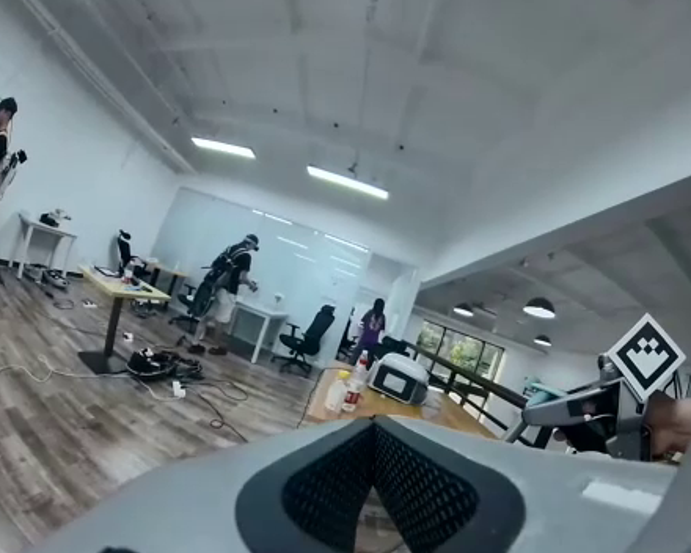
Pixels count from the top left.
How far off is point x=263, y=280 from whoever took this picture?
4.30m.
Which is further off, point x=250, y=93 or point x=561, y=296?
Point x=561, y=296.
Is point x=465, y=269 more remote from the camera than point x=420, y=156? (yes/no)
No.
